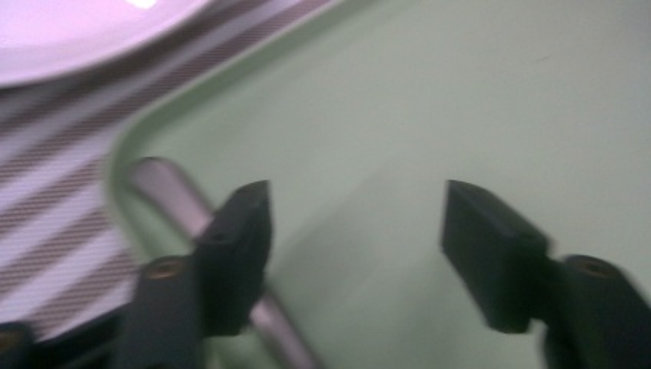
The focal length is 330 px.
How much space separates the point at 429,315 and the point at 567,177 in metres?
0.094

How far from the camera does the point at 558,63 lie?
0.597ft

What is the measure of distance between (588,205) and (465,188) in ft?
0.314

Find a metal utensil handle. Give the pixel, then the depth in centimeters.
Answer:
(172, 197), 13.5 centimeters

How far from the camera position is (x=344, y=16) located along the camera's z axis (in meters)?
0.178

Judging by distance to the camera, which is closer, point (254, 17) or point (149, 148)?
point (149, 148)

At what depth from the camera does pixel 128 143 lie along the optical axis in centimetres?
13.7

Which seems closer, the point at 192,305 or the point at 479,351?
the point at 192,305

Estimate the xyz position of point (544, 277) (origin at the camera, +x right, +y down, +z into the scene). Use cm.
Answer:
(4.6, 1.9, 6.9)

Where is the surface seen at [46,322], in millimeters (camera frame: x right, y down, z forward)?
(-98, 48, 116)

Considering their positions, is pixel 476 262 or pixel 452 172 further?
pixel 452 172

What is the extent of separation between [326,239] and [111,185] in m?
0.086

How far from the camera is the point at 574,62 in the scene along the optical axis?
183 millimetres

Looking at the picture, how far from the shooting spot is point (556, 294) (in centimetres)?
6.3

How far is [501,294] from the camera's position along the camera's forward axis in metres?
0.072

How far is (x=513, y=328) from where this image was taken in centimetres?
7.4

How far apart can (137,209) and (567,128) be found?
7.89 inches

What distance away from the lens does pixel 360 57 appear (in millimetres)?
172
